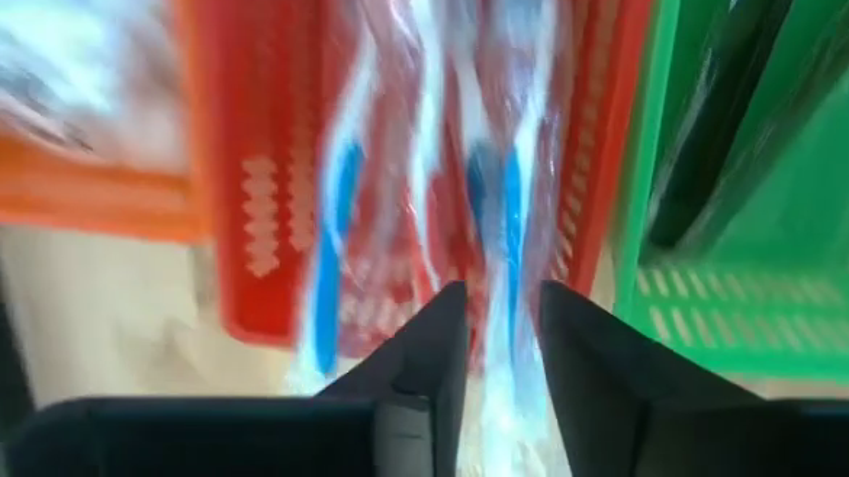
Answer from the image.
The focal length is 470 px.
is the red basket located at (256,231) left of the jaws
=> Yes.
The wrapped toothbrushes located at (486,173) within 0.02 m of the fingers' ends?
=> No.
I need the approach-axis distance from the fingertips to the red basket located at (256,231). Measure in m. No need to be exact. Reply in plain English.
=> The axial distance from the jaws to the red basket located at (256,231) is 0.04 m.
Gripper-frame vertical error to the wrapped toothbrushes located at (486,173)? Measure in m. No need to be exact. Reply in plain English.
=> The gripper's vertical error to the wrapped toothbrushes located at (486,173), expressed in its own frame, is 0.02 m up.
